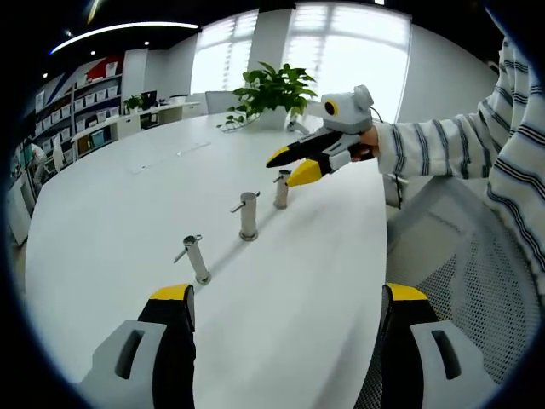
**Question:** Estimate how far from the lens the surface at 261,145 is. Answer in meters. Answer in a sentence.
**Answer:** The surface at 261,145 appears at a camera distance of 0.597 meters.

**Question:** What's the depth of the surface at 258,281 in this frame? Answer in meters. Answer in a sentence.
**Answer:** The camera is separated from the surface at 258,281 by 0.194 meters.

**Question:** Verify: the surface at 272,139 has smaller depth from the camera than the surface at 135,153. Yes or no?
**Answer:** No.

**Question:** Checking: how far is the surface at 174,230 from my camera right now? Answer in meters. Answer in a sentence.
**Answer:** The distance between the camera and the surface at 174,230 comes out to 0.230 meters.

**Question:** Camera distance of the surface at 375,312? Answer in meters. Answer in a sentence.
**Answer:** In this image, the depth of the surface at 375,312 is roughly 0.173 meters.

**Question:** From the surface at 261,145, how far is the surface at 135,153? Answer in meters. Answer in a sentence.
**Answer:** distance from the surface at 261,145 to the surface at 135,153 is roughly 0.463 meters

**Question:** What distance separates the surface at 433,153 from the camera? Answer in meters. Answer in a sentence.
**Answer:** As far as I can tell, the surface at 433,153 is 0.213 meters from the camera.

